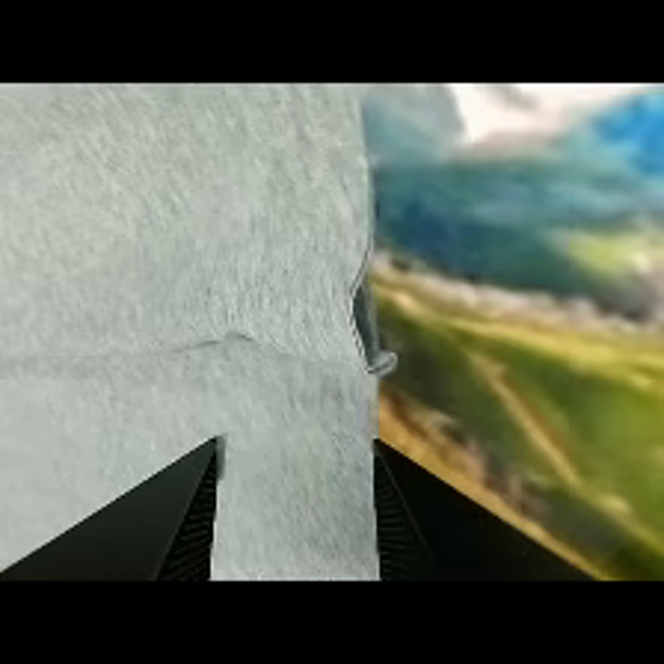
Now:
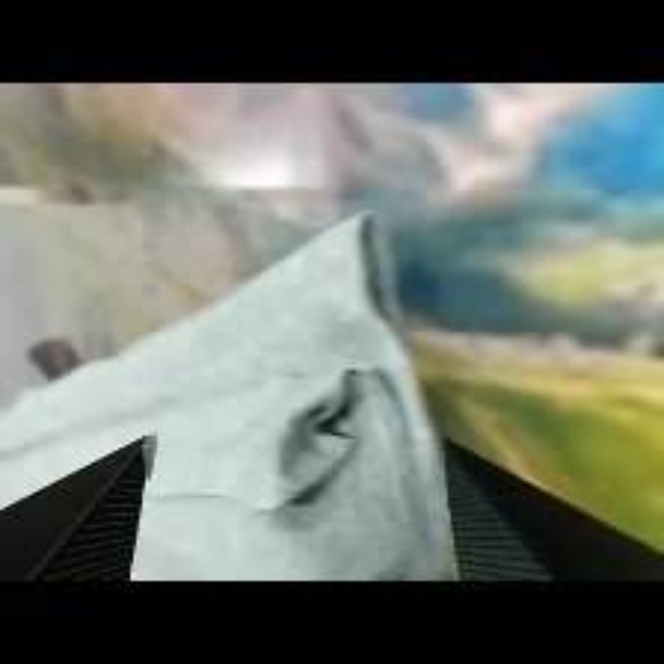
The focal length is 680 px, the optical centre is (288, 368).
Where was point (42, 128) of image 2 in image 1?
out of view
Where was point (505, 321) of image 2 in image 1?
[518, 278]
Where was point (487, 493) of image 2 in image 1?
on the gripper
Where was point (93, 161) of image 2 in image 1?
out of view
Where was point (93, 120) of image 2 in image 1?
out of view
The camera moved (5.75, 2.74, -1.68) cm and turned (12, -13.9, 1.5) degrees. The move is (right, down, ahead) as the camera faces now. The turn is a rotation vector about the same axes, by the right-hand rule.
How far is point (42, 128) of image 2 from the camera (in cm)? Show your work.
Match in image 1: out of view, so can't triangulate
Depth by eye: about 43.5 cm
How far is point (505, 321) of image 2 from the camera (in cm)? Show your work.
Match in image 1: (518, 278)
Lens distortion: small
Without the rotation = (518, 278) rotated by (-12, 13.9, -1.5) degrees = (720, 410)
Shift in x = 720 - 505 = 215 px
Pixels from centre = 720 - 288 = 432 px
Depth = (focal length * move right - pixels from centre * move ahead) / shift = (680 * 5.75 - 432 * (-1.68)) / 215 = (3910 - (-725.76)) / 215 = 4635.76 / 215 = 21.6 cm
